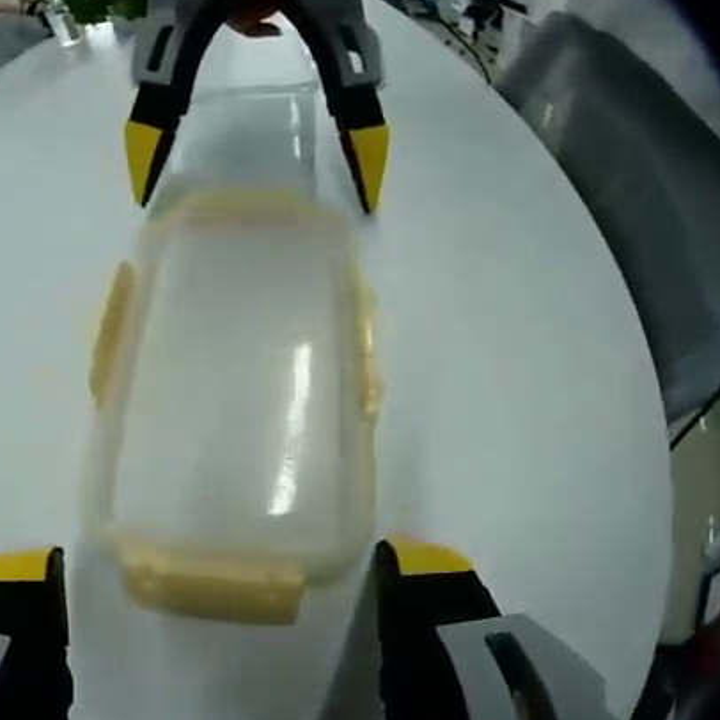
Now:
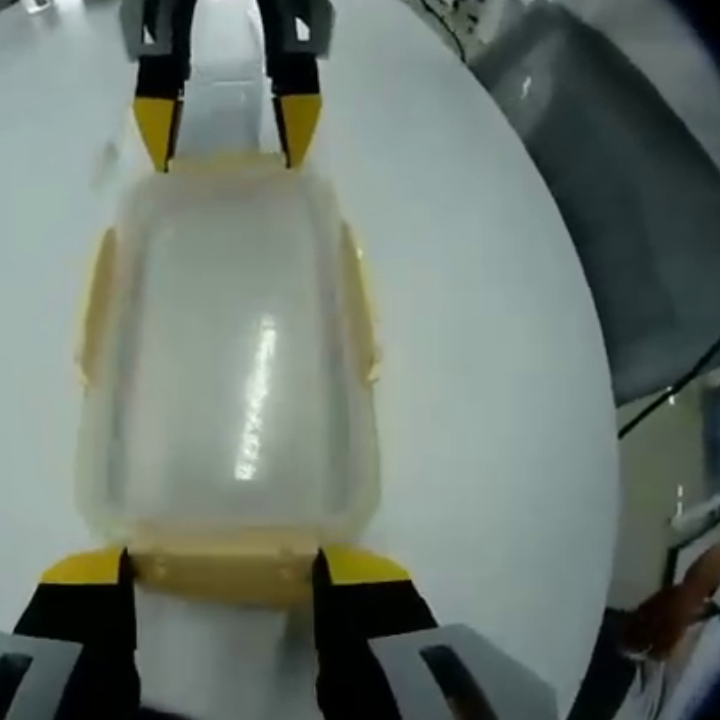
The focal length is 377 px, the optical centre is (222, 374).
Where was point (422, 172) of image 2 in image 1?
[459, 192]
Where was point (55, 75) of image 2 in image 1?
[87, 104]
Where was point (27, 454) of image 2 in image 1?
[35, 480]
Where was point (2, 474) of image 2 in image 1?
[7, 499]
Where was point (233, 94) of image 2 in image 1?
[264, 120]
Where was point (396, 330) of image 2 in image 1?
[443, 353]
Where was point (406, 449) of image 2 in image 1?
[458, 483]
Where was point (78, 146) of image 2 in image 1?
[108, 169]
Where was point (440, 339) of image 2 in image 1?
[490, 362]
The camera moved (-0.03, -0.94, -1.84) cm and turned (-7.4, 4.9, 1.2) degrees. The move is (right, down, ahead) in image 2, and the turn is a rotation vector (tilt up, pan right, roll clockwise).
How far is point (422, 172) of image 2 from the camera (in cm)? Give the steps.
In image 1: (459, 192)
Lens distortion: too large to triangulate
Estimated depth ≈ 20.7 cm
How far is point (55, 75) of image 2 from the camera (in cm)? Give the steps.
In image 1: (87, 104)
Lens distortion: too large to triangulate
Estimated depth ≈ 30.0 cm
